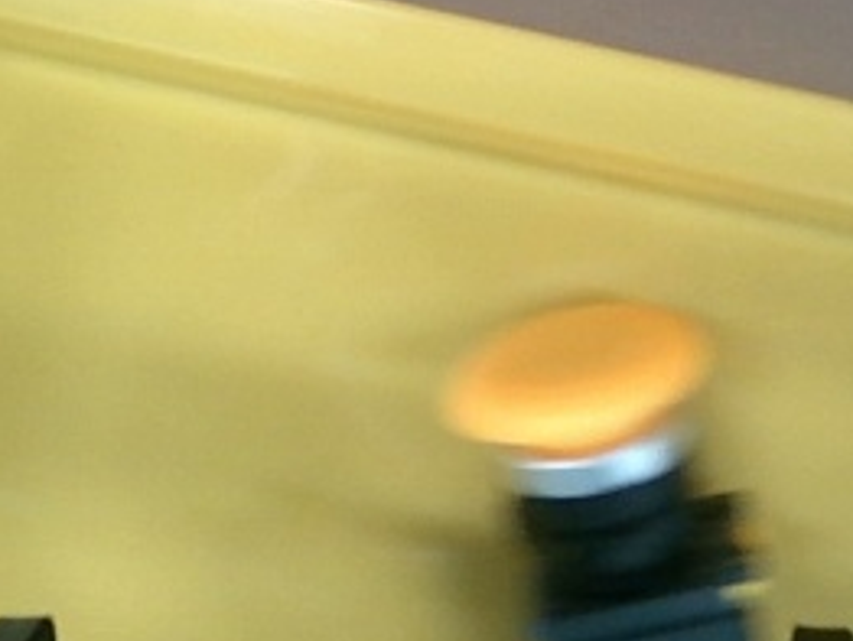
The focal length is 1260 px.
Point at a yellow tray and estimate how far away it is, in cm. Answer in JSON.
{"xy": [60, 268], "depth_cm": 21.0}
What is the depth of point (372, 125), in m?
0.20
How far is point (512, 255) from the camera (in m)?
0.21
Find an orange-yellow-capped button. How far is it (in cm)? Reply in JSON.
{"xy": [571, 382], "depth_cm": 19.8}
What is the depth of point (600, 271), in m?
0.21
